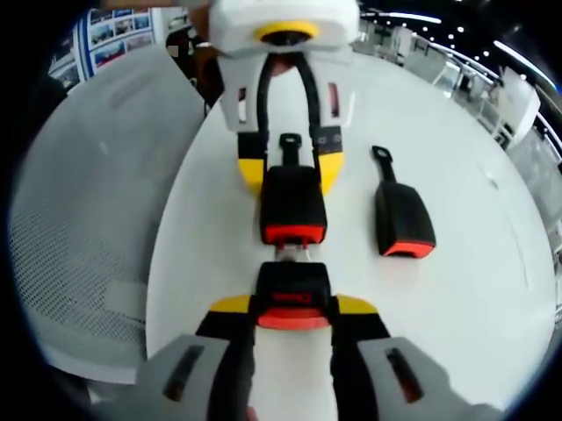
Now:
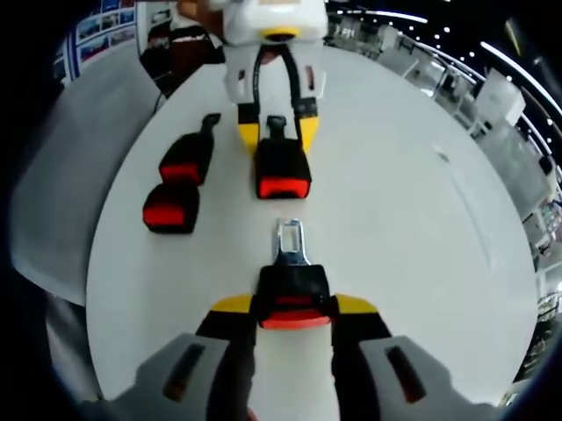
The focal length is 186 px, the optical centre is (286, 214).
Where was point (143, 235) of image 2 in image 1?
hidden
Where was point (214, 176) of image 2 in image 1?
hidden
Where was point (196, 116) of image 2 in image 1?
hidden
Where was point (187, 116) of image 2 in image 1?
hidden
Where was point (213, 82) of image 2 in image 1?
hidden
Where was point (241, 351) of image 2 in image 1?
on the gripper
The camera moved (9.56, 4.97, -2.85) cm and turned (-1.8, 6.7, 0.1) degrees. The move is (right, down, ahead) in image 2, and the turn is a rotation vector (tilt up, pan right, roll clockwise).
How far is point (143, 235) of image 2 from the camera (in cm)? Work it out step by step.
Match in image 1: hidden, so can't triangulate
Estimated depth ~ 14.8 cm
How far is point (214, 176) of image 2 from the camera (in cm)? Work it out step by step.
Match in image 1: hidden, so can't triangulate
Estimated depth ~ 19.3 cm
